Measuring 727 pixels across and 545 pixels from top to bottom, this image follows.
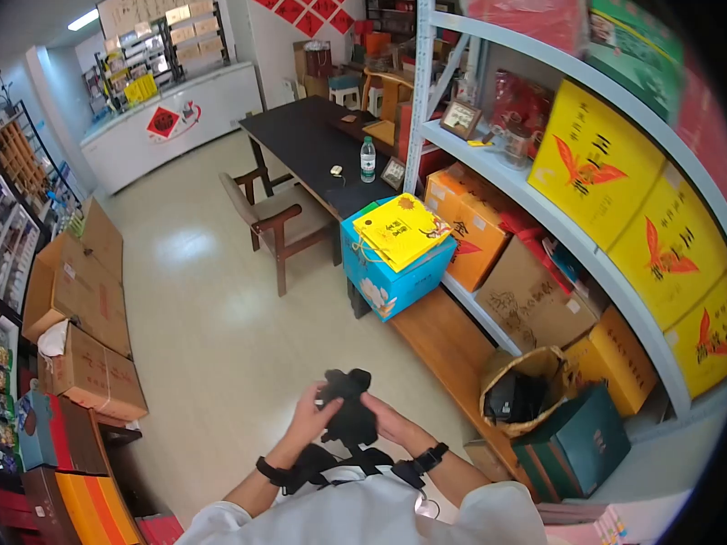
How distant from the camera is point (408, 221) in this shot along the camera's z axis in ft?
3.159

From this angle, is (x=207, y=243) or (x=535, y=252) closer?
(x=535, y=252)

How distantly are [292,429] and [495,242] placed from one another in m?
0.842

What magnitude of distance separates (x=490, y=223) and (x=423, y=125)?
1.323 ft

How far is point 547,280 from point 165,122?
11.567ft

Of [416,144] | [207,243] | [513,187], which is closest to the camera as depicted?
[513,187]

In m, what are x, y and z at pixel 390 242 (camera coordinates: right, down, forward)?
(0.089, -0.100, 0.920)

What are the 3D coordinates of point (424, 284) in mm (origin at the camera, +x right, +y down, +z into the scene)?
(246, 49, 1097)

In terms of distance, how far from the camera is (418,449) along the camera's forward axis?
42.7 cm

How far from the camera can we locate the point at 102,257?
1351 mm

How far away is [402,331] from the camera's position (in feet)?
3.986

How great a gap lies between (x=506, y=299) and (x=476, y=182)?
46.4 centimetres

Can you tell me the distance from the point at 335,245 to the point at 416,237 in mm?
922

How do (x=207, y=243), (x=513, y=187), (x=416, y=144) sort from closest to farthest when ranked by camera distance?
(x=513, y=187) < (x=416, y=144) < (x=207, y=243)

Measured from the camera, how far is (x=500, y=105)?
0.791 meters

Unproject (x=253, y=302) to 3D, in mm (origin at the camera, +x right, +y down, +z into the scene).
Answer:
(-685, 192, 1648)

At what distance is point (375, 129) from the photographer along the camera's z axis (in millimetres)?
1432

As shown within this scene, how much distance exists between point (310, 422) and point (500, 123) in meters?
1.023

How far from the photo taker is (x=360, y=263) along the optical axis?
1.065m

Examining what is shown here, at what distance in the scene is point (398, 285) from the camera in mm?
954

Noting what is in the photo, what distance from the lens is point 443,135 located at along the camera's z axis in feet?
2.705

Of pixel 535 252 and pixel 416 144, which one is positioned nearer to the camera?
pixel 535 252
